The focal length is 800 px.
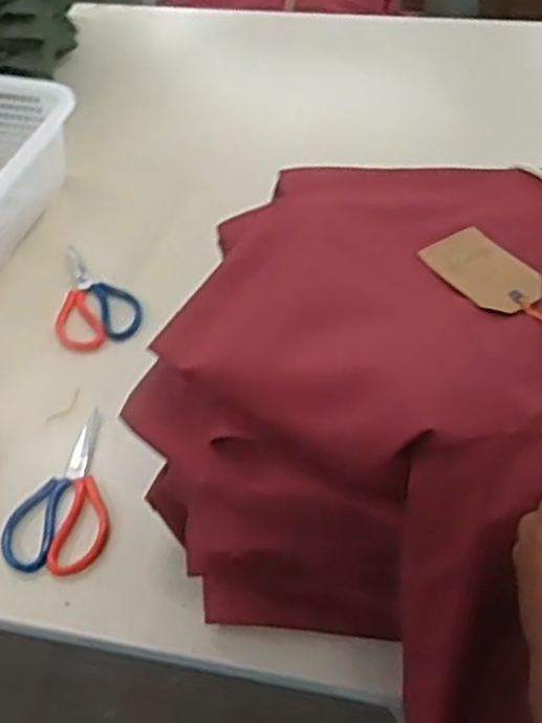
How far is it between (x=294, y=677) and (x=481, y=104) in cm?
120.6

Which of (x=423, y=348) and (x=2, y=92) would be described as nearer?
(x=423, y=348)

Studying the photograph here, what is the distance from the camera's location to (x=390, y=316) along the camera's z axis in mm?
576

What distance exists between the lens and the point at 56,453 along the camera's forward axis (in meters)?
0.860

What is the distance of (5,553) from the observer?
75.7 cm

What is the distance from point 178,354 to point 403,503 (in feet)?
0.639

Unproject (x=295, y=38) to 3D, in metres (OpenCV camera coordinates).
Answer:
(0.045, -0.596, 1.478)

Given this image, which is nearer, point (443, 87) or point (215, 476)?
point (215, 476)

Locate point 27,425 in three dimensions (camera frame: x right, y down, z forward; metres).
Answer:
(-0.265, 0.070, 0.881)

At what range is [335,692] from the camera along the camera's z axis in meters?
0.673

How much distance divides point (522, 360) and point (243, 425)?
20.1cm

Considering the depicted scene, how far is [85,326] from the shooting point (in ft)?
3.132

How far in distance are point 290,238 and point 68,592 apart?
15.10 inches

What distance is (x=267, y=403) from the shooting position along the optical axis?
0.544 metres

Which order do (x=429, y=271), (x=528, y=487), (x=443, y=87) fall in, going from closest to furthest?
(x=528, y=487) → (x=429, y=271) → (x=443, y=87)

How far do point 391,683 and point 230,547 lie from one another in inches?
8.00

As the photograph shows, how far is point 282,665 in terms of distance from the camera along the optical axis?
678 millimetres

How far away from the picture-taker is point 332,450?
522 millimetres

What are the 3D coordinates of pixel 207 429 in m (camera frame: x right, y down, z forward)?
(-0.045, 0.048, 0.566)

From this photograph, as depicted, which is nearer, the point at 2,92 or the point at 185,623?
the point at 185,623

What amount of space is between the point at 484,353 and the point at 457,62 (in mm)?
1075

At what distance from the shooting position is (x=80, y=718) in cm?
136.9

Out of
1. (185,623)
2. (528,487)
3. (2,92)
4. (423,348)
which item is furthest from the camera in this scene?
(2,92)
